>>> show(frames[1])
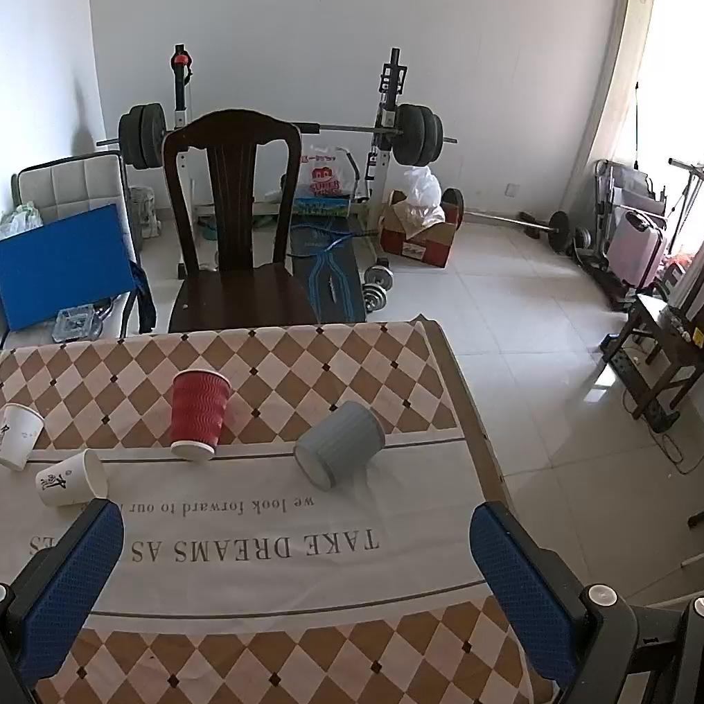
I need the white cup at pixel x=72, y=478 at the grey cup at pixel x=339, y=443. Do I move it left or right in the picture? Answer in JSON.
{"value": "right"}
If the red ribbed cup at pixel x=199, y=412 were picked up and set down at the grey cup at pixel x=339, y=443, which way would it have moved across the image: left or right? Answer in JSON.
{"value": "right"}
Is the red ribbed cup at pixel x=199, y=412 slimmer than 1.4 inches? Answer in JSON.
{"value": false}
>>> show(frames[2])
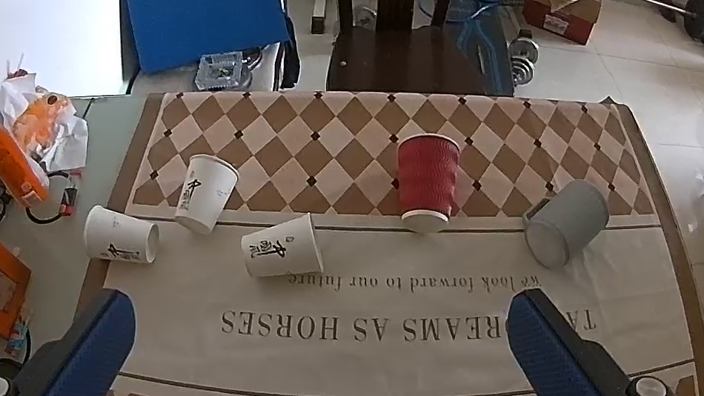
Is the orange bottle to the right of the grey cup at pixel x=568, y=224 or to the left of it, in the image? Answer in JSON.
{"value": "left"}
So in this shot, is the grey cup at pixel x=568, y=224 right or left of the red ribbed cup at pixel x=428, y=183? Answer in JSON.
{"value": "right"}
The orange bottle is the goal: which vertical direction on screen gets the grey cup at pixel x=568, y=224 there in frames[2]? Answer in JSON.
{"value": "up"}
